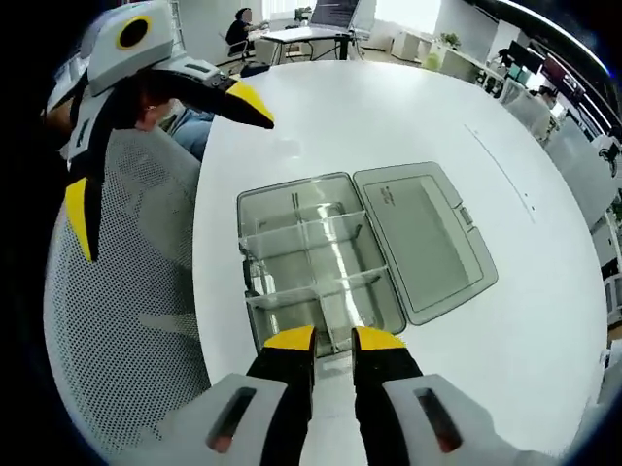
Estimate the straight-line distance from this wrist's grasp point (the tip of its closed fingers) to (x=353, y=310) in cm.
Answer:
6.5

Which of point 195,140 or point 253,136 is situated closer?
point 253,136

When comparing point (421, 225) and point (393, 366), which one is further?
point (421, 225)

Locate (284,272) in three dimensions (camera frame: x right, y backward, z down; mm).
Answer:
(-43, -204, 37)

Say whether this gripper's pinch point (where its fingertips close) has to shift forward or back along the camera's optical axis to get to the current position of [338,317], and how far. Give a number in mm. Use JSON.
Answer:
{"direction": "forward", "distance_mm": 58}

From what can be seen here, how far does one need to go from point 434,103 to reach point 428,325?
544mm

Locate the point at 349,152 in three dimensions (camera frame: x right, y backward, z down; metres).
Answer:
(0.034, -0.288, -0.125)

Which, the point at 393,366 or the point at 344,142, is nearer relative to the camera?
the point at 393,366

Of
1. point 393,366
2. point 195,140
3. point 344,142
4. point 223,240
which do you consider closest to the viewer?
point 393,366

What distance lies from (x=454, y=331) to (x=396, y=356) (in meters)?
0.163

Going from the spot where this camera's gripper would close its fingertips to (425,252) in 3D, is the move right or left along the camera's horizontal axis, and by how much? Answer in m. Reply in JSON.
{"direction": "right", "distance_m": 0.083}

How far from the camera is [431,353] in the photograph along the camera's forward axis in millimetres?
168

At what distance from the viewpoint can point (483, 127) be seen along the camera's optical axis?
394mm

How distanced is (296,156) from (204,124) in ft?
2.586

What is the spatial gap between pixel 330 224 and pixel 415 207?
0.319ft

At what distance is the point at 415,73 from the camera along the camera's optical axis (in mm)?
548

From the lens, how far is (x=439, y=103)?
0.420m

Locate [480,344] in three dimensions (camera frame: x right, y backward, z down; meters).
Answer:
(0.183, -0.167, 0.128)

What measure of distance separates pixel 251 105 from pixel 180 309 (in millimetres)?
221

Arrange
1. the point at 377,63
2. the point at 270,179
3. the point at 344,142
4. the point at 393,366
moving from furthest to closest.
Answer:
the point at 377,63 → the point at 344,142 → the point at 270,179 → the point at 393,366

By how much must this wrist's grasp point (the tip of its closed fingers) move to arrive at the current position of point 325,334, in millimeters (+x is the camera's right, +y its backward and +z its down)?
(-13, -50, 37)

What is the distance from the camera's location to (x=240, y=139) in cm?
30.3

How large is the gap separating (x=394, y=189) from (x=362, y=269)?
0.093m

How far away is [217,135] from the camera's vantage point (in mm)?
312

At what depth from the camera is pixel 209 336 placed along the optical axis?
0.554ft

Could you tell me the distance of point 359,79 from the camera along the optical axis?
446mm

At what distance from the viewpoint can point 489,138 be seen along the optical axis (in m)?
0.369
